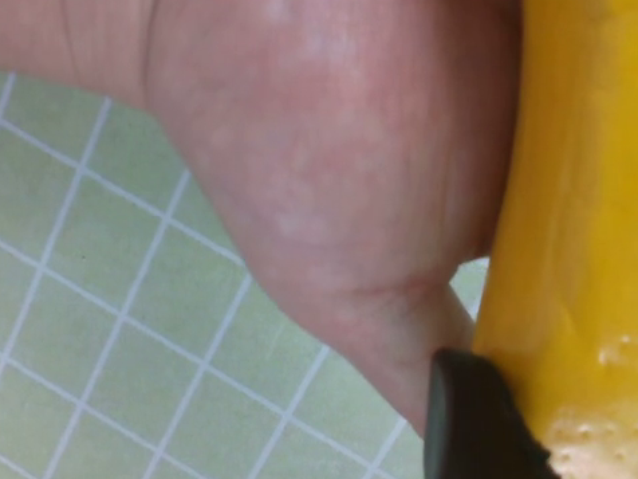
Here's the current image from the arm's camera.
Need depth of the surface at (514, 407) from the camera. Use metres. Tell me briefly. Close to 0.095 m.
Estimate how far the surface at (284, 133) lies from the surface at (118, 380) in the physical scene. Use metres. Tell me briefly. Roughly 0.264 m in a straight line.
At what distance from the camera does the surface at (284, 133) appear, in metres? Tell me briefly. Looks like 0.111 m.
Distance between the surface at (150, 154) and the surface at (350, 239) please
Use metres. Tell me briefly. The distance is about 0.219 m.
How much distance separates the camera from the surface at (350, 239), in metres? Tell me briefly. Somewhere near 0.116 m.
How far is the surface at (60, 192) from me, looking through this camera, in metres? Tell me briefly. The depth is 0.334 m.
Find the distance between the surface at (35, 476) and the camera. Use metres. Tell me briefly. Estimated at 0.374 m.
